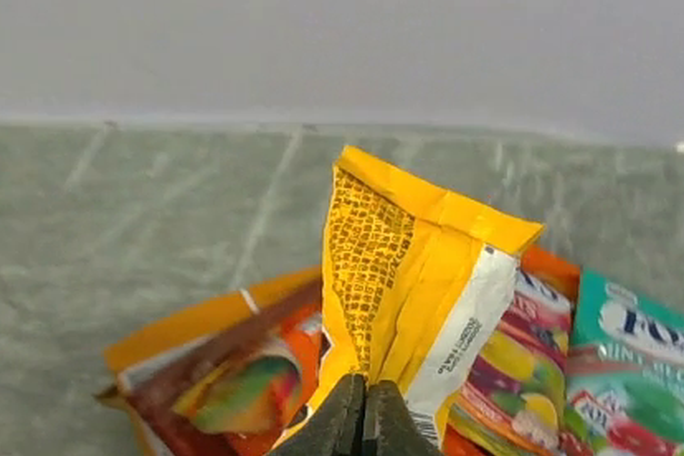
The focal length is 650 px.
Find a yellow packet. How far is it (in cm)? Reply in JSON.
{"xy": [420, 258], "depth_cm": 15.5}
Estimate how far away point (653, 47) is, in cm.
43.8
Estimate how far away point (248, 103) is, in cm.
49.6
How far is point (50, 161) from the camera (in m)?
0.49
